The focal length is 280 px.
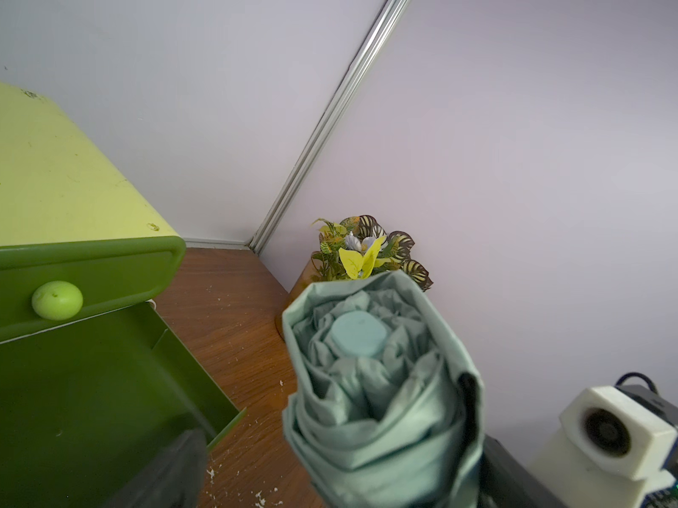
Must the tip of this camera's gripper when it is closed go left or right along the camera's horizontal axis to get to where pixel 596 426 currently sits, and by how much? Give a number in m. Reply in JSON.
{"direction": "right", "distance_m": 0.144}

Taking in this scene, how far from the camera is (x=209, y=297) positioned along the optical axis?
0.538m

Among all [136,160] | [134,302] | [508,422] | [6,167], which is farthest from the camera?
[508,422]

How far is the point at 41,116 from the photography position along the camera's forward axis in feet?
0.785

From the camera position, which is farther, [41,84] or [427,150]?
[427,150]

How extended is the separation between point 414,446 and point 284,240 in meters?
0.780

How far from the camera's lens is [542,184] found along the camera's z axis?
0.539 meters

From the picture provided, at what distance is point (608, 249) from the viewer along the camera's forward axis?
49.3 cm

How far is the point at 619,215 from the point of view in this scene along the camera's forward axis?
19.25 inches

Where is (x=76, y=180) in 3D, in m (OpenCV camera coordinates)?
(-0.197, -0.051, 0.208)

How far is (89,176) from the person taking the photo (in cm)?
22.2

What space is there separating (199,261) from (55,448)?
415mm

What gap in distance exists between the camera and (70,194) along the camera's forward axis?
196 millimetres

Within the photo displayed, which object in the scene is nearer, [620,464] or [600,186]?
[620,464]

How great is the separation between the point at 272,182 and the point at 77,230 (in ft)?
1.930

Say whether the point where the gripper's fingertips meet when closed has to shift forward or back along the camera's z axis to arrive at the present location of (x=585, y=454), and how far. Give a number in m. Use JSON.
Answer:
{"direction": "forward", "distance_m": 0.061}

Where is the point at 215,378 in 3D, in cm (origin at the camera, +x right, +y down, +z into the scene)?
(-18.6, 17.7, 41.1)

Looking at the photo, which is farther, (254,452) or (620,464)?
(254,452)

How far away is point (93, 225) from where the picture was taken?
0.188 m

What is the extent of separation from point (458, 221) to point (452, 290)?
13.3cm

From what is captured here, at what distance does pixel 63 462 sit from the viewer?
216 millimetres

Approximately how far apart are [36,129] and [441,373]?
12.98 inches

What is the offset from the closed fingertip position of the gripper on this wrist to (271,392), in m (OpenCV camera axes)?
(-0.108, 0.158, 0.362)

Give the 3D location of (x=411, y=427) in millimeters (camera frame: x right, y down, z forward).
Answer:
(17, 38, 65)

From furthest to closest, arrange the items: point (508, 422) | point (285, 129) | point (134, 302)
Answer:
point (285, 129)
point (508, 422)
point (134, 302)

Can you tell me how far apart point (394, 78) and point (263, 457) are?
735 mm

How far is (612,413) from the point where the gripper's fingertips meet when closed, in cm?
15.3
